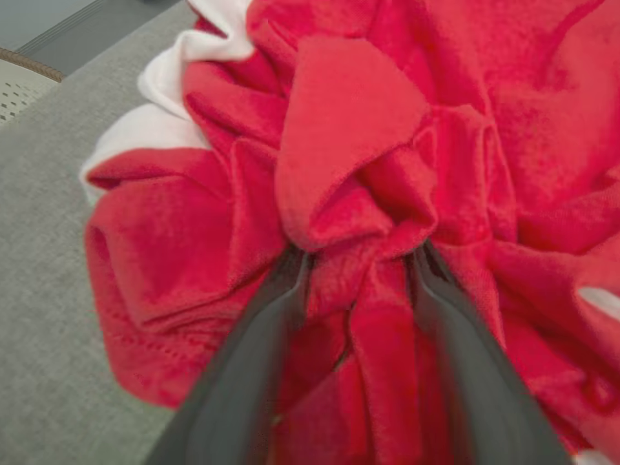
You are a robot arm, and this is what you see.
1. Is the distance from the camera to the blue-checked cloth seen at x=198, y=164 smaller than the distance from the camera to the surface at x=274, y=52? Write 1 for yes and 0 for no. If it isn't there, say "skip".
skip
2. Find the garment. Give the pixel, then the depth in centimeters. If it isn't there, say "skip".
x=351, y=129, 7.8 cm
